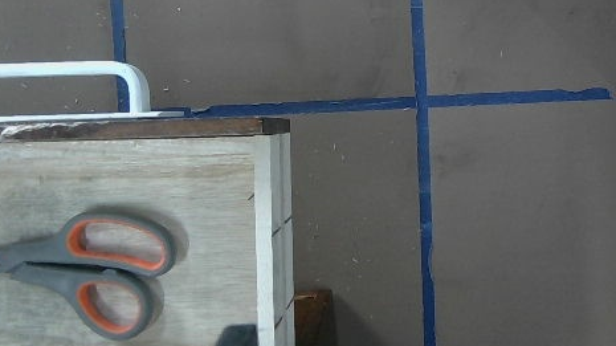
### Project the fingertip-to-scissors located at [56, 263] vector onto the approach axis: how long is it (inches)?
I'd say 8.6 inches.

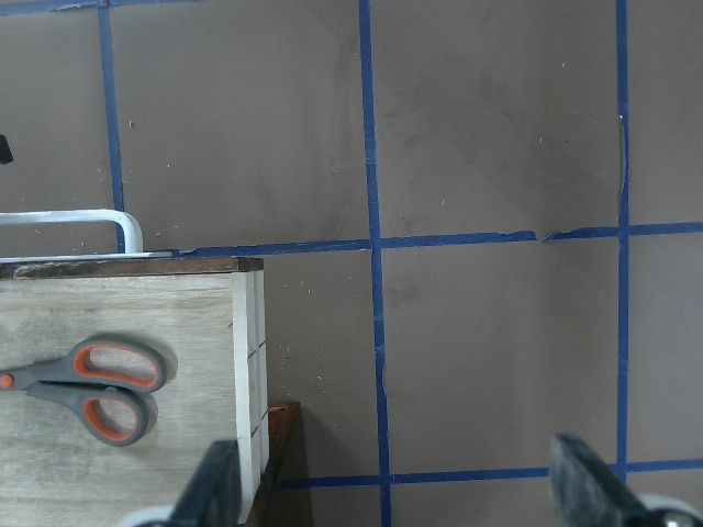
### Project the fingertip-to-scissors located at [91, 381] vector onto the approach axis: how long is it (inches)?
I'd say 8.1 inches.

